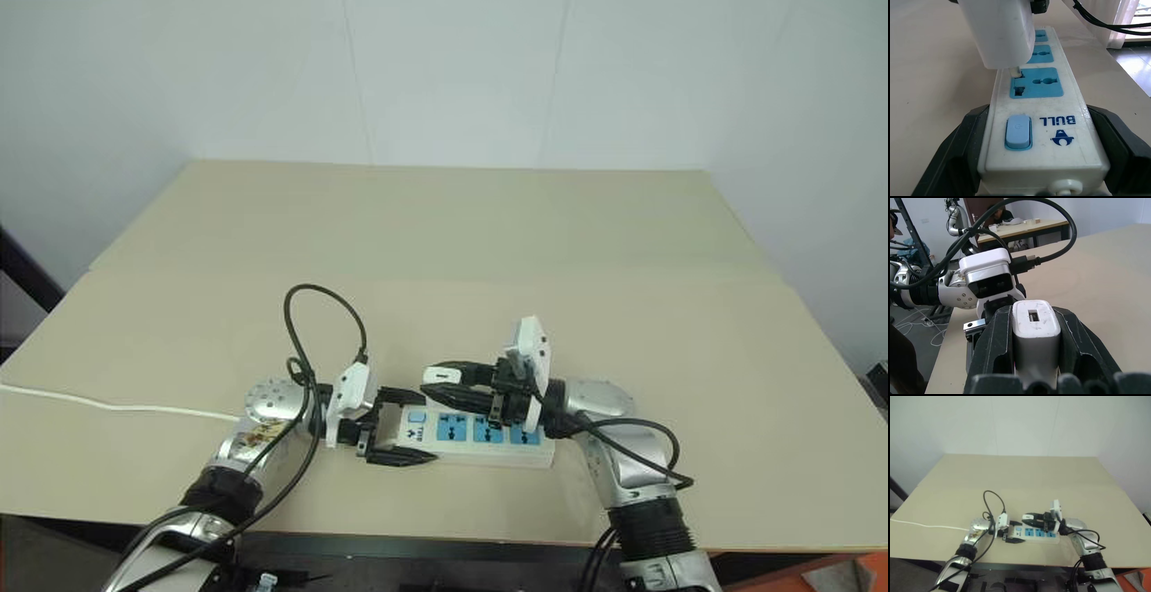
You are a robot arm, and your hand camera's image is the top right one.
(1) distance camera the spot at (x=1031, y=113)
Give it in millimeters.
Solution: 84 mm
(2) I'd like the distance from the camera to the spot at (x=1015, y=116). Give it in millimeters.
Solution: 80 mm
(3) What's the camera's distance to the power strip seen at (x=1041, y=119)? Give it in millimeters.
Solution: 78 mm
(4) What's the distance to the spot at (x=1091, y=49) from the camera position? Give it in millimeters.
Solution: 204 mm
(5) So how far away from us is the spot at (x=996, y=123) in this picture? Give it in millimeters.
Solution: 81 mm
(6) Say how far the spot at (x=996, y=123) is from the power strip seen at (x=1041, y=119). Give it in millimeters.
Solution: 23 mm
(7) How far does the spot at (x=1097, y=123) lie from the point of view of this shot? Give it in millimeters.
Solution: 80 mm
